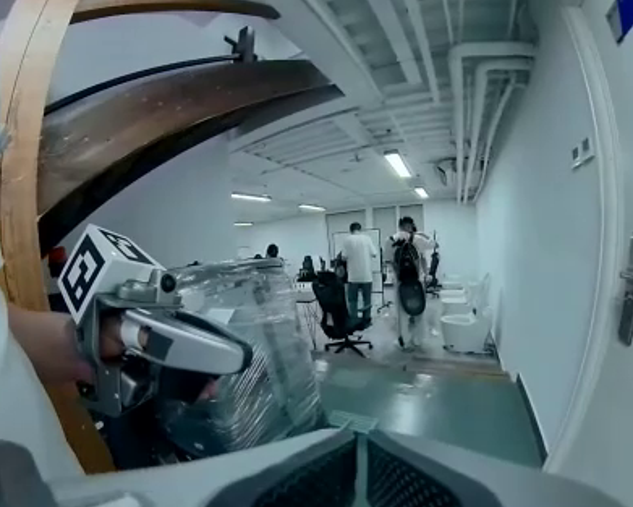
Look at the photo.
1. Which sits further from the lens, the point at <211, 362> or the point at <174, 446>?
The point at <174, 446>.
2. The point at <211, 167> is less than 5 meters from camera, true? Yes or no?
Yes.
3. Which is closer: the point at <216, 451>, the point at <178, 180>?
The point at <216, 451>.
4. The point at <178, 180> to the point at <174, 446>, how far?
Approx. 1.85 meters.
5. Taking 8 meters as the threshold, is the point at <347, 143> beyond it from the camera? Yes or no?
No.
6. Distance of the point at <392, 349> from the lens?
Approx. 2.57 meters.
